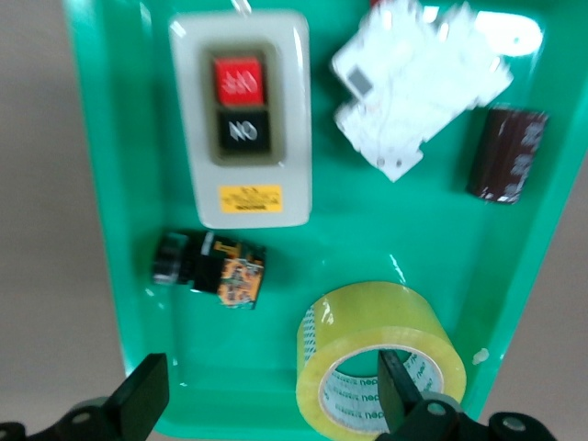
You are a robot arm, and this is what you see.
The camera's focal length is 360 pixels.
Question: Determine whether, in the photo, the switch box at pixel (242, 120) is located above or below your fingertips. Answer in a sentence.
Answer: The switch box at pixel (242, 120) appears above the fingertips in the photo.

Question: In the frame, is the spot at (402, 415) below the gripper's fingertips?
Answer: Yes.

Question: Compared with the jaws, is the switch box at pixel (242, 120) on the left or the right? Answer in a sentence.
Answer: Relative to the end effector, the switch box at pixel (242, 120) falls on the left.

